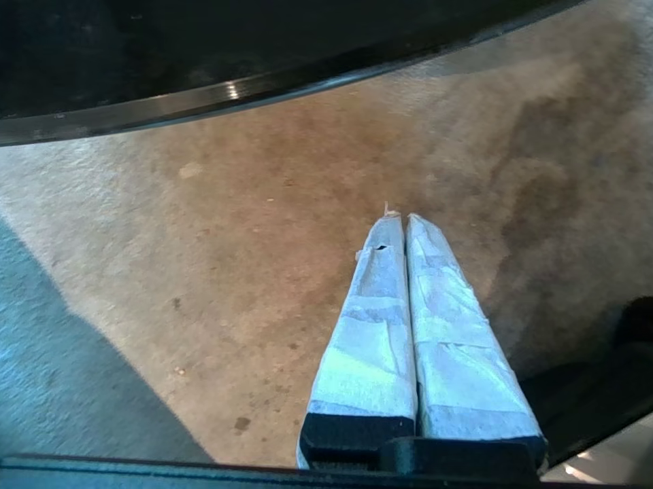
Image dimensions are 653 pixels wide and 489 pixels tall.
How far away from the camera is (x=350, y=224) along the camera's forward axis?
54.9 cm

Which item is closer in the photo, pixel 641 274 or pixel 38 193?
pixel 641 274

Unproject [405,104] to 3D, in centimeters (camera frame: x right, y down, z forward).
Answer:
(9.2, -16.5, 51.5)

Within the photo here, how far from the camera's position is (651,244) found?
0.511m

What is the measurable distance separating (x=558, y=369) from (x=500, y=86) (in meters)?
0.363

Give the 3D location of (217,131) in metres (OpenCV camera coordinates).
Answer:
(-0.131, -0.137, 0.545)

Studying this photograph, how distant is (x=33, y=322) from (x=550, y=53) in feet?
2.434

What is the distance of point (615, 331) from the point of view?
0.536 m

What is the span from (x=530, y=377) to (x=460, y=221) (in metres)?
0.230

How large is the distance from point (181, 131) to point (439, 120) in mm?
311

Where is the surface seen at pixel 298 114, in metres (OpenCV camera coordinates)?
(-0.033, -0.155, 0.531)

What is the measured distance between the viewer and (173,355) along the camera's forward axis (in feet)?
2.007

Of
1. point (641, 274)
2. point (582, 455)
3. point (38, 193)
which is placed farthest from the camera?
point (38, 193)

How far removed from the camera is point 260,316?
586 mm

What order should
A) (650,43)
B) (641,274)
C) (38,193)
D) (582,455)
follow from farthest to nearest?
(38,193)
(641,274)
(650,43)
(582,455)

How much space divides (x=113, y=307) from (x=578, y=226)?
60.9 centimetres

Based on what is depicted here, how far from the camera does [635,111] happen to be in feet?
1.592

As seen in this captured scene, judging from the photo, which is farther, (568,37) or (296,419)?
(296,419)

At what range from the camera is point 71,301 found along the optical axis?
61.3 cm

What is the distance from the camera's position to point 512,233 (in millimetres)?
529

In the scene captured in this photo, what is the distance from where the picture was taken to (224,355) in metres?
0.603

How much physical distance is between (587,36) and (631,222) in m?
0.225

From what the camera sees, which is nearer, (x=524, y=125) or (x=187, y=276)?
(x=524, y=125)
